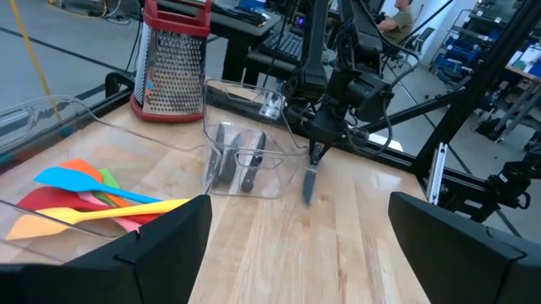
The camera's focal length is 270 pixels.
If someone denied that the yellow spatula at [32, 226] is nearer the camera than the blade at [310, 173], would they be right or wrong?
Answer: Wrong.
If someone wrongly assumed the blue spatula at [64, 178] and the blade were equally far from the camera, would they overestimate or underestimate how big the blue spatula at [64, 178] is compared with the blade?
Answer: Overestimate.
Is the horizontal gap from the yellow spatula at [32, 226] to the left edge bigger than half the image width?
Answer: No.
If the image were wrongly displayed as its mirror image, which way would one look from the blade to find the yellow spatula at [32, 226], right or left?
Answer: Right.
To stack the blade on top of the blue spatula at [64, 178], which way across the picture must the blade be moved, left or right?
Answer: Left.
If the camera pans left, will the blue spatula at [64, 178] drift toward the middle of the frame?
Answer: Yes.
